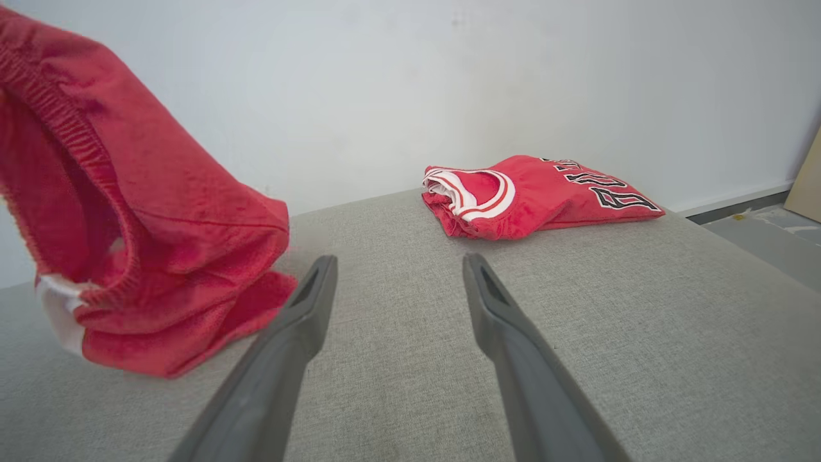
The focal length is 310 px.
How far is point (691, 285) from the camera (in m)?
0.216
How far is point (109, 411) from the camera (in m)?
0.196
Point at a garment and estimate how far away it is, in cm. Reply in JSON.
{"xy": [526, 196], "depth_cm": 29.5}
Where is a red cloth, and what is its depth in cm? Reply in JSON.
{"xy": [110, 177], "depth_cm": 15.6}
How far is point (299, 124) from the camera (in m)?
0.522
